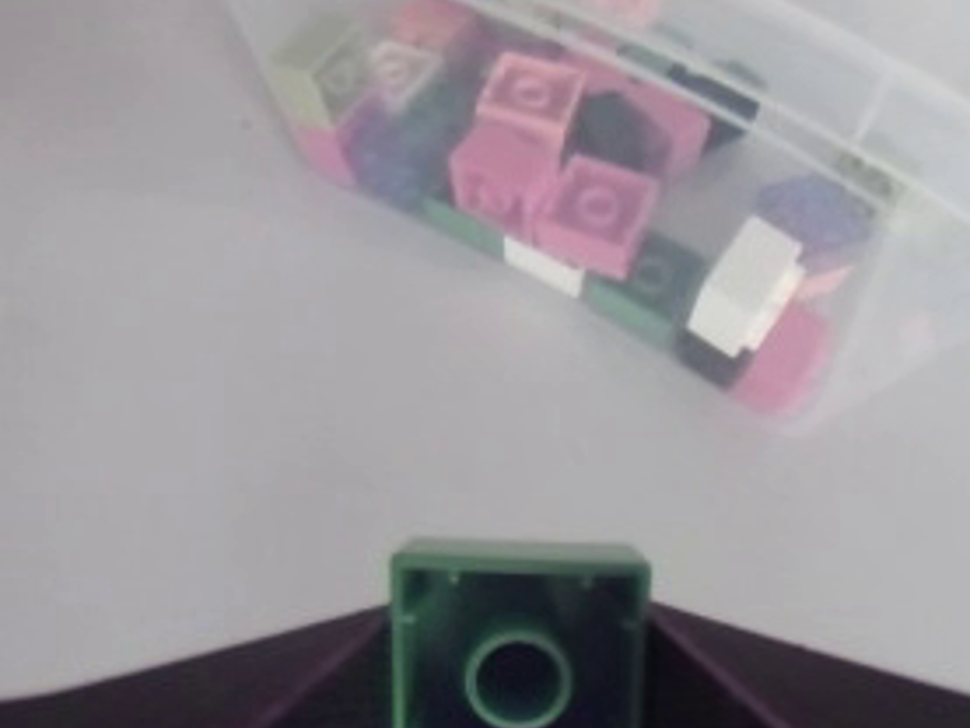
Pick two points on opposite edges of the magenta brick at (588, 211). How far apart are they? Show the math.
Actual size ≈ 2.9 cm
Edge pixels: (551, 195), (641, 234)
Size in pixels = √((641 - 551)² + (234 - 195)²) = 98 px
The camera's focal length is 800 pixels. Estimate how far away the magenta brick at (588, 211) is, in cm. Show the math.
Distance = focal length × actual size / size in pixels = 800 × 2.9 / 98 = 23.7 cm
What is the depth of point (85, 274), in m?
0.29
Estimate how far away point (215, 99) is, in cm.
33.0
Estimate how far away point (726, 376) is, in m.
0.27
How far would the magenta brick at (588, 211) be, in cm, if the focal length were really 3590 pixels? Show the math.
Distance = focal length × actual size / size in pixels = 3590 × 2.9 / 98 = 106.2 cm
